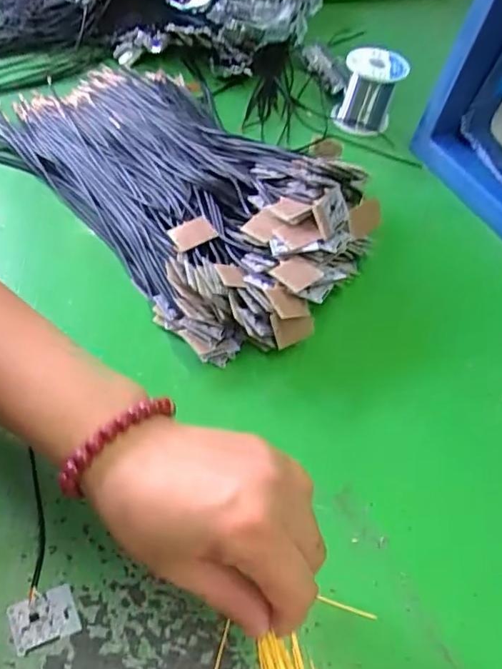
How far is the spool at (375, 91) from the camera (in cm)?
54.4
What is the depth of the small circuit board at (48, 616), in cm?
26.8
